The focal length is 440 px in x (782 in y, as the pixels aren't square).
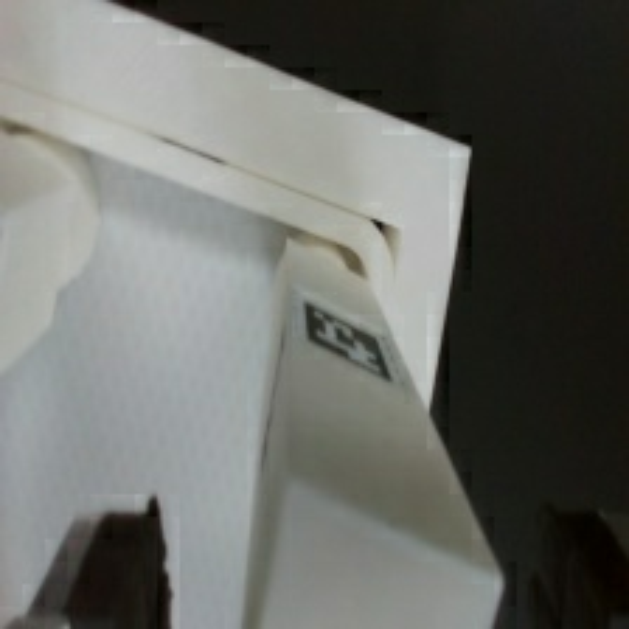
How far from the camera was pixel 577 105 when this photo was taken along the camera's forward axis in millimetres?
185

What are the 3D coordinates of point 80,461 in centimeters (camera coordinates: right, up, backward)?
(-10.2, -3.7, -19.0)

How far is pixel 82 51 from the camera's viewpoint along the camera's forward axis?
144 millimetres

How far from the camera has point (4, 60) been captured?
14.3 cm

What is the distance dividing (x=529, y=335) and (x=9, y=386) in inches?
8.72

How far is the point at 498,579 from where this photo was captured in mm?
61

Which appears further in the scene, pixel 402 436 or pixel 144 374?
pixel 144 374

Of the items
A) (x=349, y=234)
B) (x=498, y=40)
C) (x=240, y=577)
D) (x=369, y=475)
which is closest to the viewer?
(x=369, y=475)

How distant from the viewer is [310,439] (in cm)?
6.7

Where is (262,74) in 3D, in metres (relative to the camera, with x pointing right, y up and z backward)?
(-0.019, 0.044, -0.148)

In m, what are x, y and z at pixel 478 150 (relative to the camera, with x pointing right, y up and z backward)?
(0.066, 0.037, -0.184)

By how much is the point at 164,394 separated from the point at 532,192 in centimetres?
16.3

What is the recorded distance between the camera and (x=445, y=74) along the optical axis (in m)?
0.18

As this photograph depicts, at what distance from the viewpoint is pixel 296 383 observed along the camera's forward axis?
7.9 centimetres

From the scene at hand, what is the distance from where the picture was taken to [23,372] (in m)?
0.18

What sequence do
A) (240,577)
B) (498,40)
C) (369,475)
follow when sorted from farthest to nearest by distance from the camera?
1. (240,577)
2. (498,40)
3. (369,475)

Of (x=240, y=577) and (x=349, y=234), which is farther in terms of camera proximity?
(x=240, y=577)

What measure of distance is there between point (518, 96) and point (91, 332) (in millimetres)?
183

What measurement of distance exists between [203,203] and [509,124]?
0.416ft

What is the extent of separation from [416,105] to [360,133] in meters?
0.04

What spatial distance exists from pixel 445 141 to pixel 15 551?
0.20 m

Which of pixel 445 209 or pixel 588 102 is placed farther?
pixel 588 102

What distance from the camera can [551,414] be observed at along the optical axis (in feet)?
0.67
